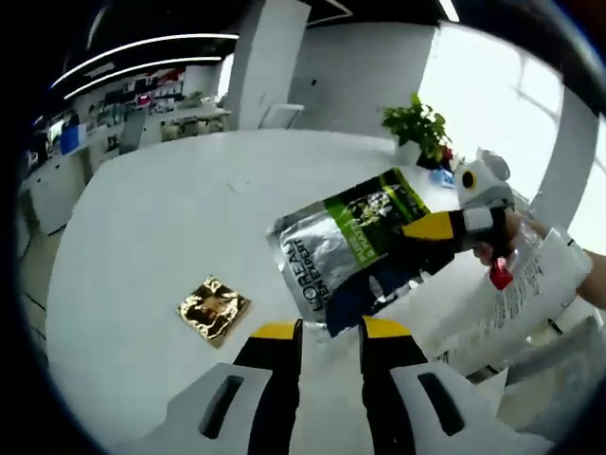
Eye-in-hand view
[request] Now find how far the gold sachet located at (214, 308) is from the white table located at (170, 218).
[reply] 190 mm.
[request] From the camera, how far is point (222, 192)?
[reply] 343 mm.
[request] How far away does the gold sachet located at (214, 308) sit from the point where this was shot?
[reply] 171 mm.
